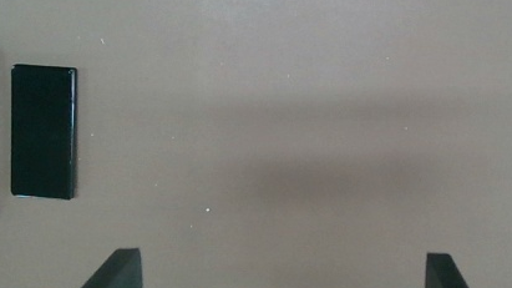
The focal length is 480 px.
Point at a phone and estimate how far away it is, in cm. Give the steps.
Pixel: (41, 89)
Edges: (44, 66), (44, 196)
Apparent size = 196 − 66 = 130 px
True size ≈ 15.5 cm
Depth = focal length × true size / apparent size = 480 × 15.5 / 130 = 57.2 cm
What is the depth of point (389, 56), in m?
0.56
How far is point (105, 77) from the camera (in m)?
0.56
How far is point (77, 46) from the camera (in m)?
0.56
